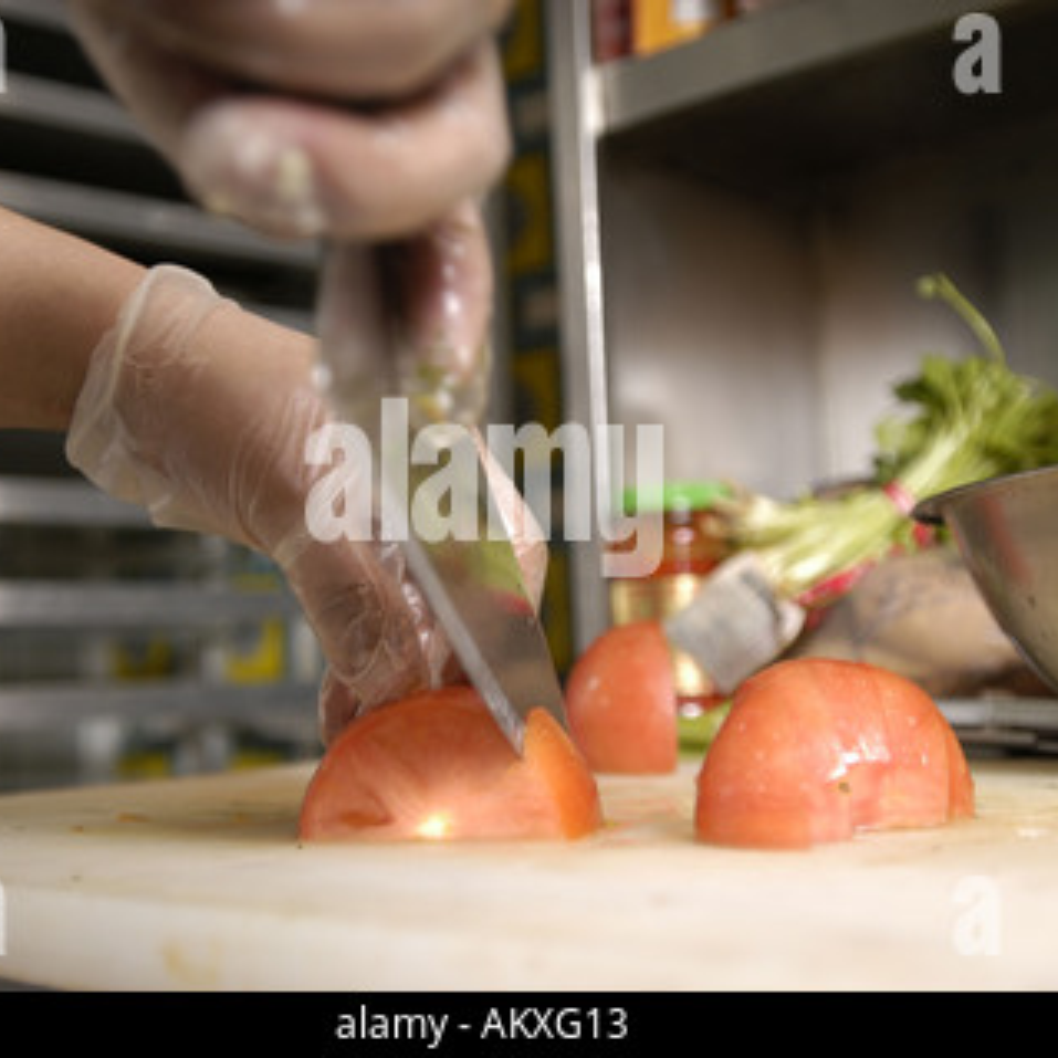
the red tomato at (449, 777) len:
7.6 centimetres
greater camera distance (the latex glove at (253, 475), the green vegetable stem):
the green vegetable stem
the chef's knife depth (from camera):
59.9 centimetres
